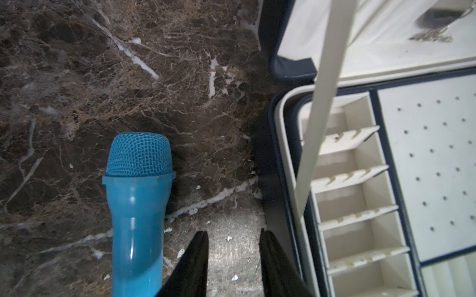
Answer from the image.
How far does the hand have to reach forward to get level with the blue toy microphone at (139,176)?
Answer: Close to 1.1 inches.
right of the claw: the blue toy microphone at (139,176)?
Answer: nope
